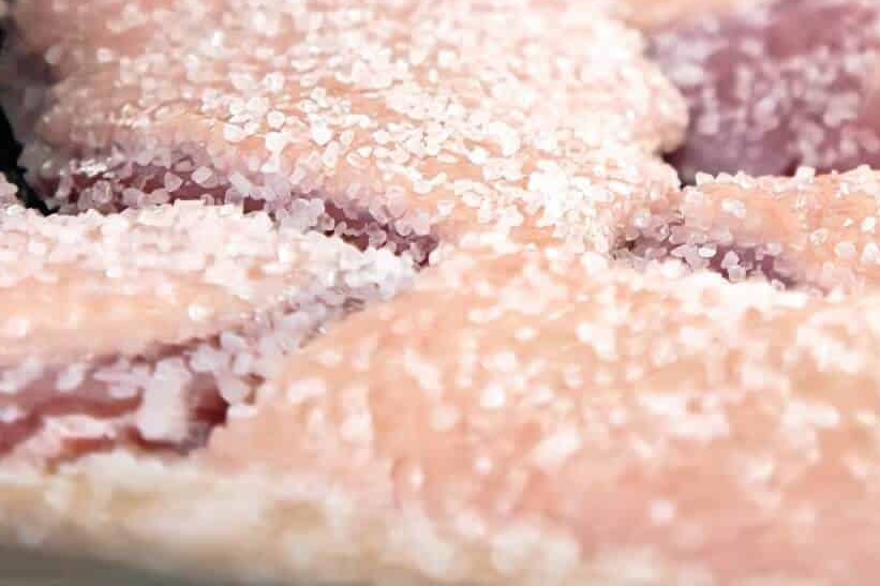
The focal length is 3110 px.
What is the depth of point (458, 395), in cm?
40.8
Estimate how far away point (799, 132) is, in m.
0.527
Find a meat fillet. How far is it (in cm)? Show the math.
Pixel: (339, 86)
Edge pixels: (5, 54), (682, 114)
Size in the image = sqrt((682 - 5)^2 + (114 - 54)^2) = 680 px
Actual size ≈ 11.0 cm
Distance = focal length * actual size / size in the image = 3110 * 11.0 / 680 = 50.3 cm
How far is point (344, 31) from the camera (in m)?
0.517
